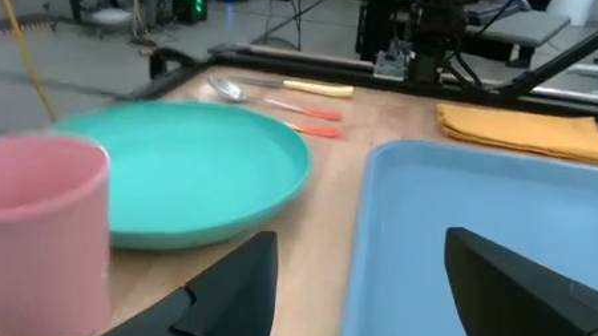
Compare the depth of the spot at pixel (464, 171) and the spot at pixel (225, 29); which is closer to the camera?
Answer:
the spot at pixel (464, 171)
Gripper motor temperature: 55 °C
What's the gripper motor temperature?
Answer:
55 °C
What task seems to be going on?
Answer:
The robot seems to be setting or clearing a table with dishes and utensils.
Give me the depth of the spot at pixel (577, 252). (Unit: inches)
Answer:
about 14.2 inches
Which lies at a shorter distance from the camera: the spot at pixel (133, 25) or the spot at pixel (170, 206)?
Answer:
the spot at pixel (170, 206)
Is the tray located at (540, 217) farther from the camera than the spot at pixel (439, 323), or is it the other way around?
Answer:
the tray located at (540, 217)
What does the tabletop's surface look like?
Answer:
It has a light tan, wood-like look.
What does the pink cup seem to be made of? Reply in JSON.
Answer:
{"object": "pink cup", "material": "plastic"}
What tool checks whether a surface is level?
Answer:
A spirit level
